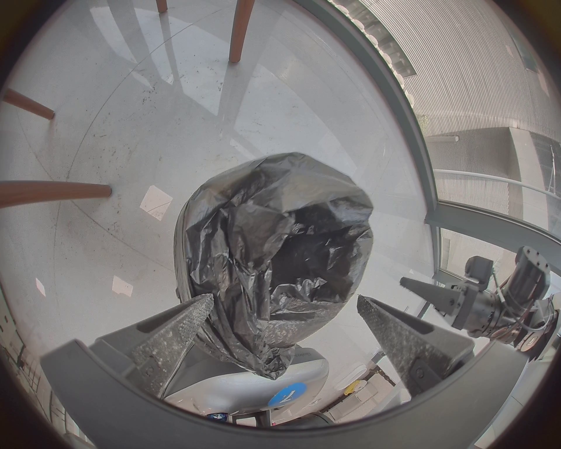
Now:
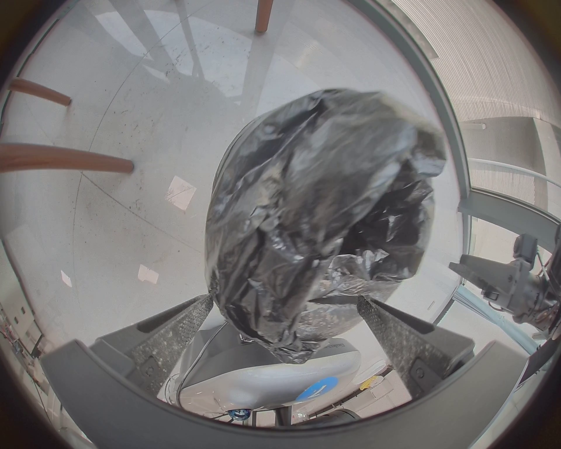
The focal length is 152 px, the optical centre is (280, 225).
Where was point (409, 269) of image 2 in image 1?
[339, 296]
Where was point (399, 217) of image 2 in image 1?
[338, 250]
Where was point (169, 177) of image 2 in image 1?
[144, 203]
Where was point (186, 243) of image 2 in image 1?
[161, 264]
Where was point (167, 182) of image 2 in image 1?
[142, 207]
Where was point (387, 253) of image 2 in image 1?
[324, 281]
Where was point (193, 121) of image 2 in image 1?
[167, 152]
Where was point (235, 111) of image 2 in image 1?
[205, 144]
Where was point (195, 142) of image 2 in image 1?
[169, 172]
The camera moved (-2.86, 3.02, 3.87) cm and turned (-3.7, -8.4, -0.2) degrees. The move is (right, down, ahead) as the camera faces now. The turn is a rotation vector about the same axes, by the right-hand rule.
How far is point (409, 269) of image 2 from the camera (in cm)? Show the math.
In image 1: (339, 296)
Lens distortion: too large to triangulate
Depth ≈ 11.5 cm
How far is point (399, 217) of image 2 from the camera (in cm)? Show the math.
In image 1: (338, 250)
Lens distortion: too large to triangulate
Depth ≈ 13.8 cm
